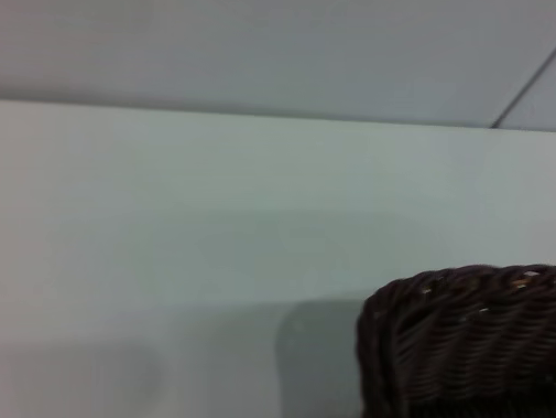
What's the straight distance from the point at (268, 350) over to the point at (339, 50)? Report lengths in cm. Close to 21.5 cm.
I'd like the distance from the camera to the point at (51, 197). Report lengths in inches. Depth: 16.0 in.
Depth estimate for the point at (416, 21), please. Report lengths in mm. Looks like 464 mm.
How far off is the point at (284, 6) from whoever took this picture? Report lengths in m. The camera is 0.433 m from the point at (284, 6).
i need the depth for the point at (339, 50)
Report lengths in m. 0.471 m.
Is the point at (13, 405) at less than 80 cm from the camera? Yes.
